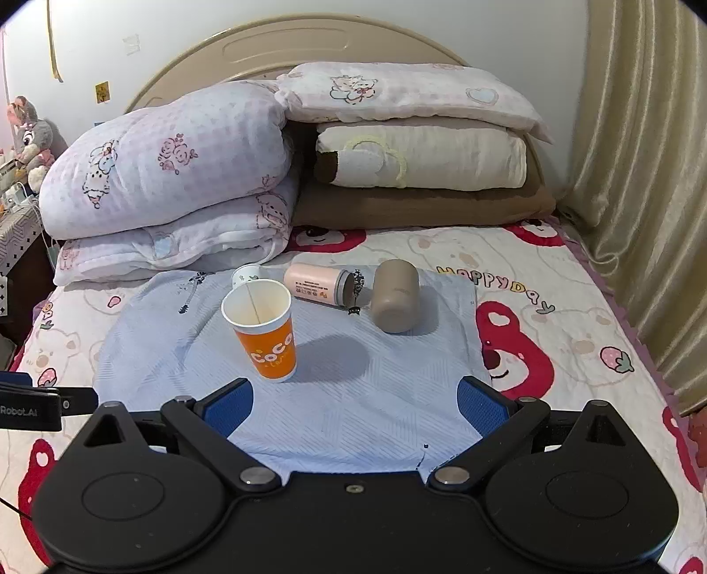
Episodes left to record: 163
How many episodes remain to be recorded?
There are 163 episodes left to record.
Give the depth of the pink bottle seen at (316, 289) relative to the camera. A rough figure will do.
~550 mm
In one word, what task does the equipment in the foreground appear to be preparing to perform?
Grasping
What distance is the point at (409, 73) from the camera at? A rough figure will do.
~639 mm
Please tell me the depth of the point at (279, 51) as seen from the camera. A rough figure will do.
~788 mm
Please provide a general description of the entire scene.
The photograph shows a bed with a curved headboard, folded bedding stacked near it, and a patterned sheet decorated with cartoon bears and strawberries. A light blue cloth is spread across the bed, holding an upright orange and white paper cup, a pink cylindrical container lying on its side, and a taupe cylindrical container. Black jaws with blue pads are visible in the foreground, and a beige curtain hangs on the right.
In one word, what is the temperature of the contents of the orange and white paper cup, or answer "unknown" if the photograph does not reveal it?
Unknown
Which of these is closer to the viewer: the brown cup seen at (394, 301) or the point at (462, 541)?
the point at (462, 541)
